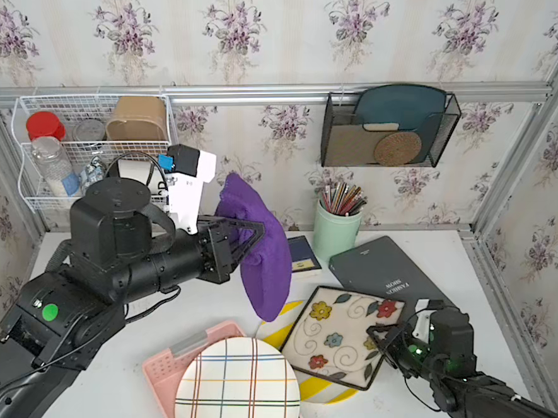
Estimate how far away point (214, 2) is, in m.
0.86
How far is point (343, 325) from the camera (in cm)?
94.6
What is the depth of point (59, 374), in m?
0.39
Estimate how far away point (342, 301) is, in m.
0.98
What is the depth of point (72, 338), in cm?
38.9
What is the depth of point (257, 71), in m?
0.96
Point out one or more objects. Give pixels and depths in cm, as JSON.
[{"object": "round cork coaster", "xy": [395, 148], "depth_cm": 99.6}]
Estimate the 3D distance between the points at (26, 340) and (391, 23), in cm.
87.4
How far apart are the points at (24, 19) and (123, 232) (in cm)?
71.9
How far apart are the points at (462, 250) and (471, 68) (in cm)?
44.4
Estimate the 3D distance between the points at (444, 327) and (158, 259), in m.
0.47
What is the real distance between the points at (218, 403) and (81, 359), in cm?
51.4
